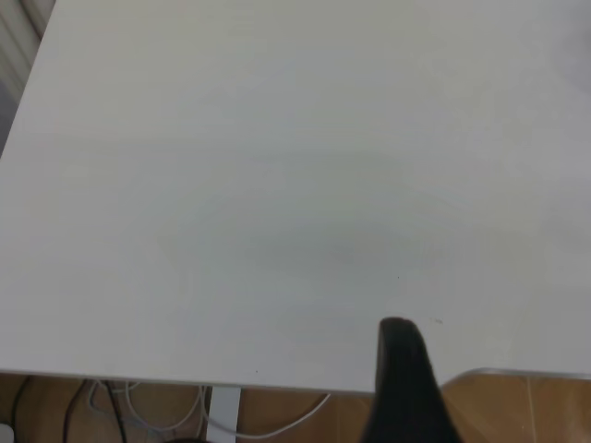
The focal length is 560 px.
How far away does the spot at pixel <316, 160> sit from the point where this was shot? 0.499 m.
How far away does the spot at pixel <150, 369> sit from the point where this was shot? 0.425 m.
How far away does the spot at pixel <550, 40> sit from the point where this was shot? 0.552 m.
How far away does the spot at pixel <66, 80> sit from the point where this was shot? 0.540 m.
